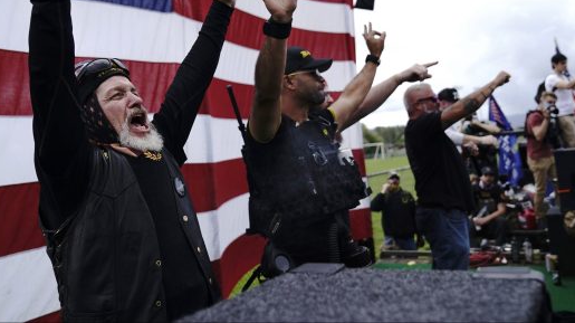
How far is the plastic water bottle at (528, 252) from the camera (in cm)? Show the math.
Opposite edges: (526, 239), (530, 262)
Real size ≈ 29.4 cm
Apparent size = √((530 - 526)² + (262 - 239)²) = 23 px
Focal length ≈ 520 px
Depth = focal length · real size / apparent size = 520 · 29.4 / 23 = 664.7 cm
